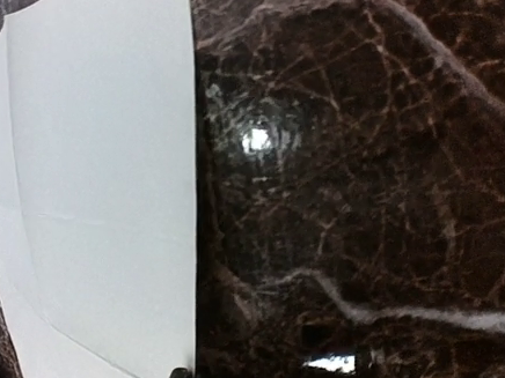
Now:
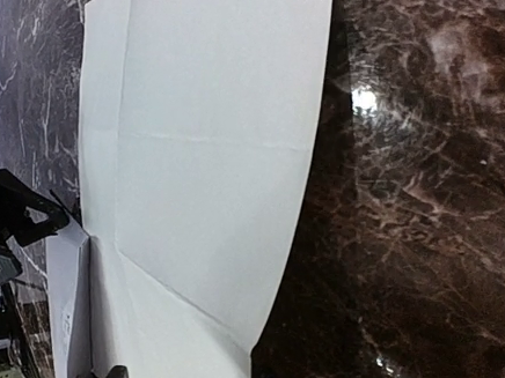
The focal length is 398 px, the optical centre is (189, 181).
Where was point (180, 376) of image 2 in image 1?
[23, 361]
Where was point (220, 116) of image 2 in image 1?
out of view
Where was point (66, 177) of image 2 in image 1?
out of view
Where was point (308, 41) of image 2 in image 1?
out of view
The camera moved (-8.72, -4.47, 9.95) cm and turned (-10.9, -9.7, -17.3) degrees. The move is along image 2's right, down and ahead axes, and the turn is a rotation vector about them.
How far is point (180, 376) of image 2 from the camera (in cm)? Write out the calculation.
In image 1: (23, 361)
Lens distortion: too large to triangulate
Depth by eye ≈ 15.9 cm
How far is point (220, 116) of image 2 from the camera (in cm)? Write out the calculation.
In image 1: out of view, so can't triangulate
Depth by eye ≈ 12.8 cm
